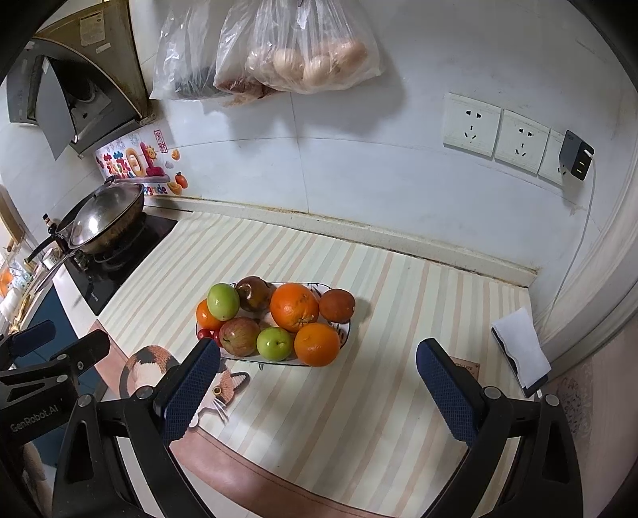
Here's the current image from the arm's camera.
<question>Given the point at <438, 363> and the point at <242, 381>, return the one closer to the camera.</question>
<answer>The point at <438, 363></answer>
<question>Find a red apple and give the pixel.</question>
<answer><239, 336></answer>
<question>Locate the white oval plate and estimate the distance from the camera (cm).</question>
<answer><346, 333>, 38 cm</answer>
